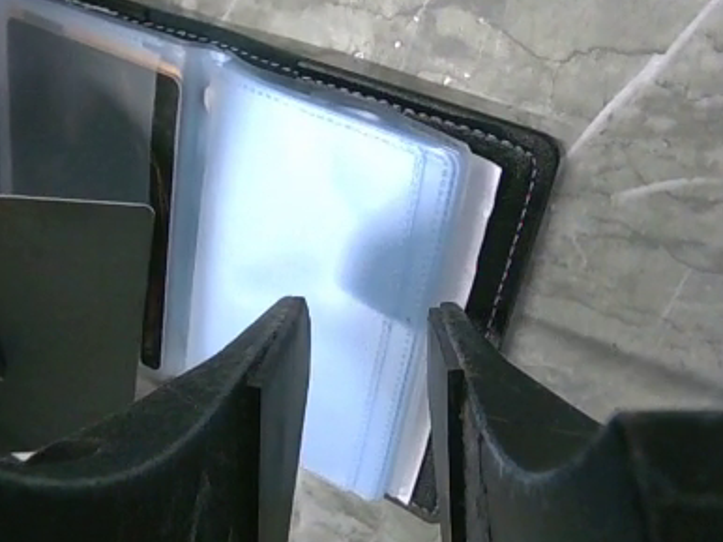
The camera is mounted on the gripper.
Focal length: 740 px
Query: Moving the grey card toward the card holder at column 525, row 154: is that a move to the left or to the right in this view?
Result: Right.
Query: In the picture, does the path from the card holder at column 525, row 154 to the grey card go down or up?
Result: Down.
